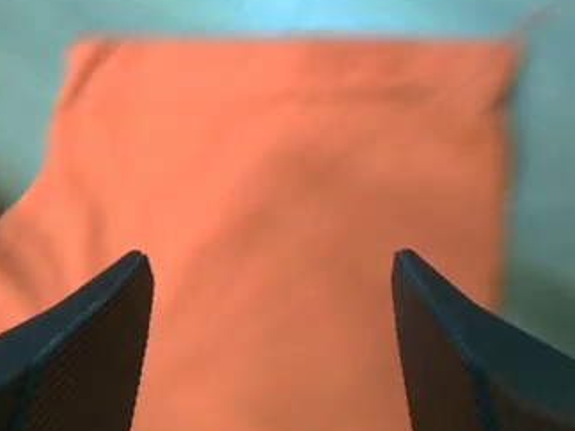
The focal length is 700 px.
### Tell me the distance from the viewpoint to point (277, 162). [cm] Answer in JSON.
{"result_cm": 21.4}

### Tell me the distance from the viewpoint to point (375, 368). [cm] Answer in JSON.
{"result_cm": 20.0}

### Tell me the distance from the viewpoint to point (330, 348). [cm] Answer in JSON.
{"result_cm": 20.6}

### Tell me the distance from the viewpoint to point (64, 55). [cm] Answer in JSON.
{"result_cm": 25.4}

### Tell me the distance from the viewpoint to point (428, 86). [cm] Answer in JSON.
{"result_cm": 19.5}

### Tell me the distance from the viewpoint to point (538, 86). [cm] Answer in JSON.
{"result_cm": 18.3}

